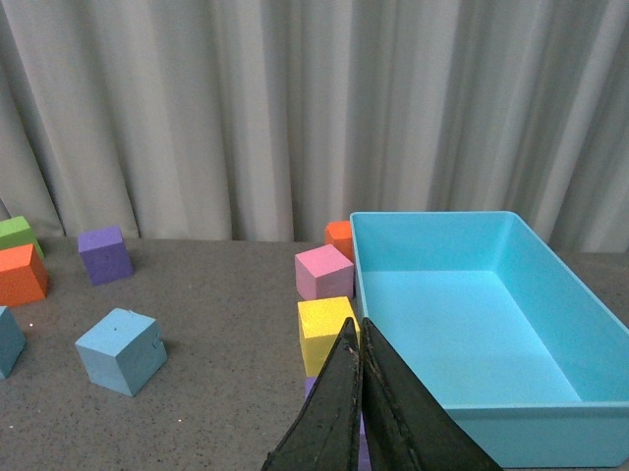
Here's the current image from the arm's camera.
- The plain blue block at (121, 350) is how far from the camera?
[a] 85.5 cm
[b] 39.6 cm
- [b] 39.6 cm
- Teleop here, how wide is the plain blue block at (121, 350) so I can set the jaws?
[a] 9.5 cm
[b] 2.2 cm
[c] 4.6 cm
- [a] 9.5 cm
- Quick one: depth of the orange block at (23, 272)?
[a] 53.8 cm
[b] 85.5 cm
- [a] 53.8 cm
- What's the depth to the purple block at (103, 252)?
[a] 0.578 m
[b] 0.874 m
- [a] 0.578 m
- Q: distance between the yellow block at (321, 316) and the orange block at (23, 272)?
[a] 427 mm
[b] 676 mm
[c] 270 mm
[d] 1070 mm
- [a] 427 mm
